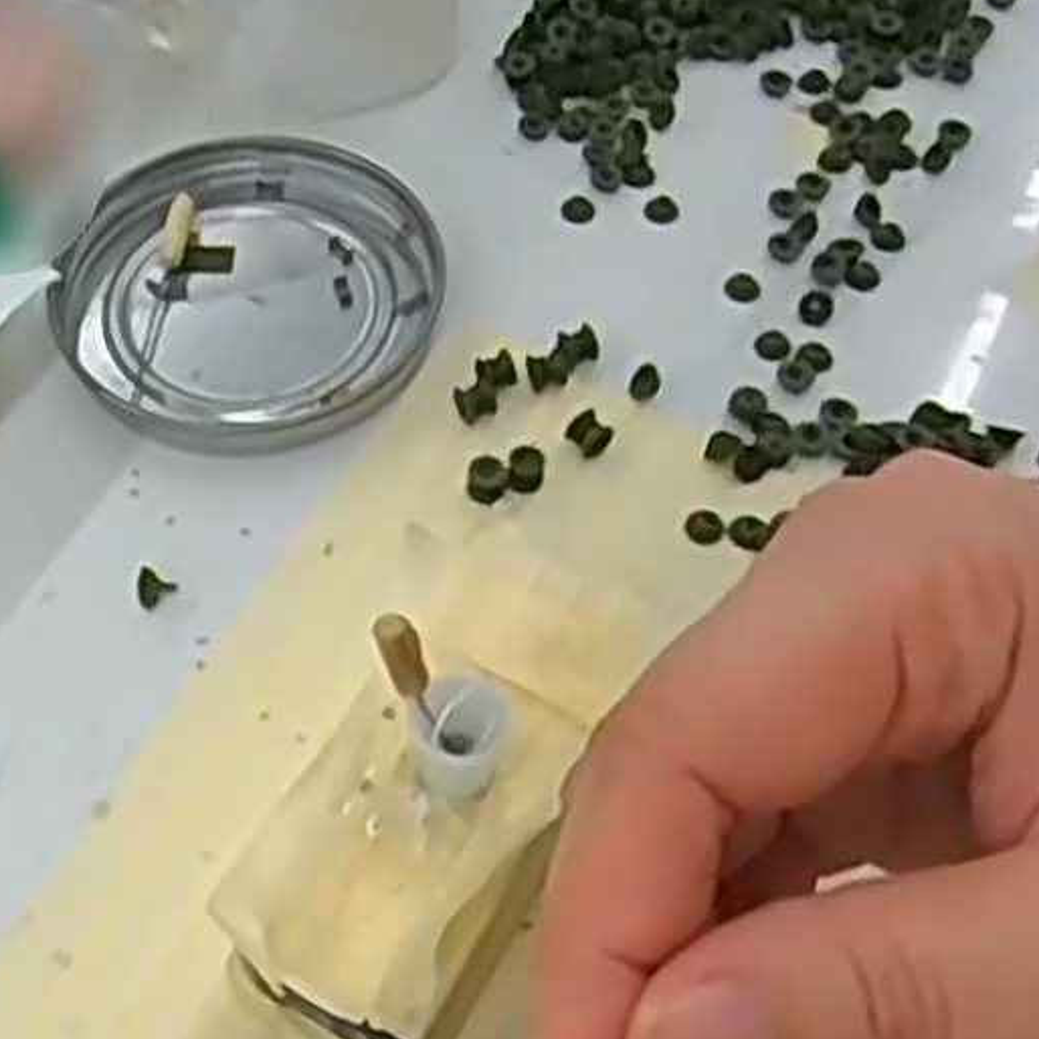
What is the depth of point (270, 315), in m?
0.33
